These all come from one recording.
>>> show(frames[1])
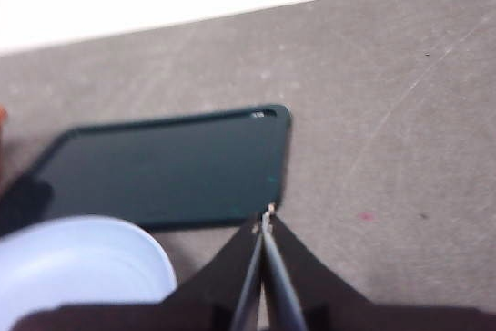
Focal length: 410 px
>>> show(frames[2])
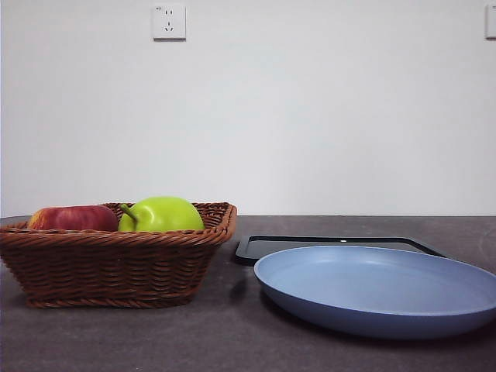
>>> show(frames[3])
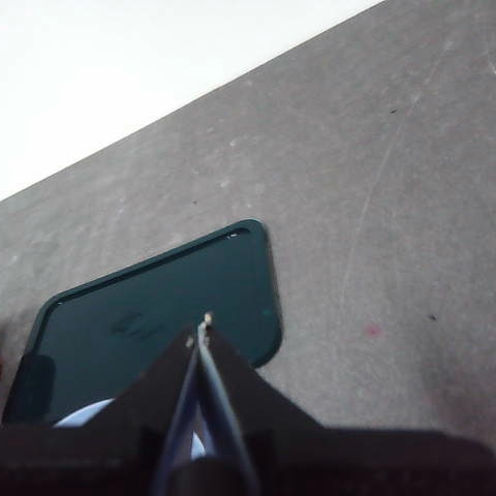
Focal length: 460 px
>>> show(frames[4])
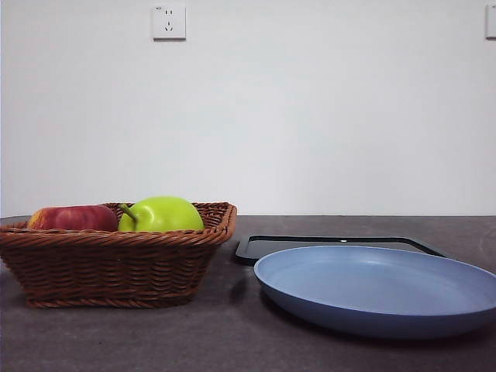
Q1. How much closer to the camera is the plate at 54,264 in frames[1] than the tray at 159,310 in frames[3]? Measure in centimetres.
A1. 11.1 cm

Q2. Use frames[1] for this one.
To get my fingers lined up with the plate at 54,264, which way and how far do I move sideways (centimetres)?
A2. left by 15.5 cm

